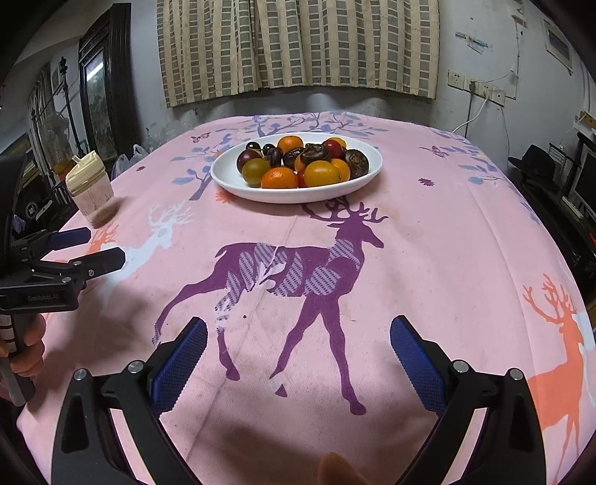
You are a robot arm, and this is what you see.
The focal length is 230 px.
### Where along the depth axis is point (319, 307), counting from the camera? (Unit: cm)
17.1 centimeters

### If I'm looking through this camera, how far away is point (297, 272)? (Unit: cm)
19.7 centimeters

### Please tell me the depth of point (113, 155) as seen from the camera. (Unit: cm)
112.9 centimeters

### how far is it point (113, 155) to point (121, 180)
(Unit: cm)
128.2 centimeters

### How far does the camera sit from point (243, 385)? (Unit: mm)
130 millimeters

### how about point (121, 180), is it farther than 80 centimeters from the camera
no

